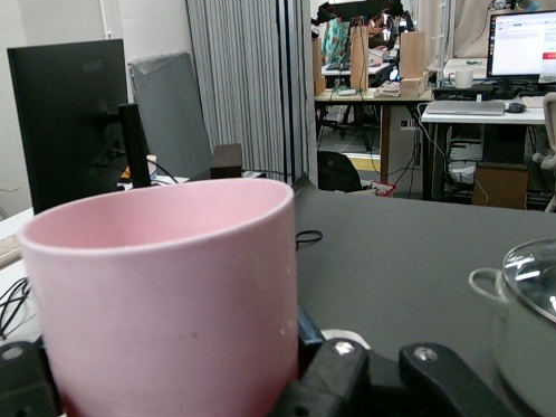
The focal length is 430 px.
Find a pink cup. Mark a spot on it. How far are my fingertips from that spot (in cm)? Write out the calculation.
Where the fingertips would meet: at (190, 321), depth ≈ 16.4 cm
Pink cup: at (163, 286), depth ≈ 8.2 cm
Ahead = object depth − fingertip depth = 8.2 − 16.4 = -8.2 cm
Right of the fingertips ≈ 0.0 cm
Down from the fingertips ≈ -3.8 cm
Distance = √(ahead² + right² + down²) = √((-8.2)² + 0.0² + (-3.8)²) = 9.0 cm
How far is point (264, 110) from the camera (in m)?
2.452
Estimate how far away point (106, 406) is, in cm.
9.1
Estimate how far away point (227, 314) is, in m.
0.087
